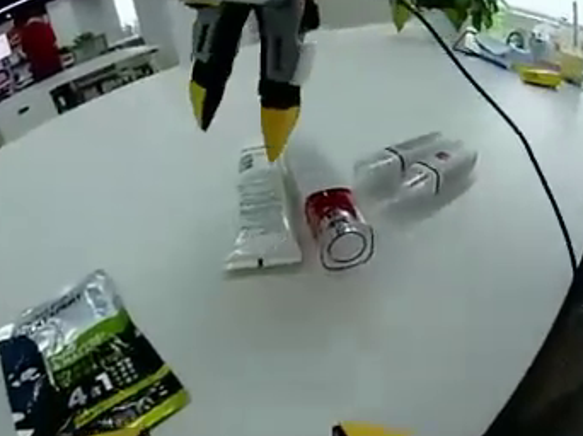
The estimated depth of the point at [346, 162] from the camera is 39.0 cm.
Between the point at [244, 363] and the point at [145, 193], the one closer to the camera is the point at [244, 363].
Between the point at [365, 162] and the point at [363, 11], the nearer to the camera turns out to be the point at [365, 162].
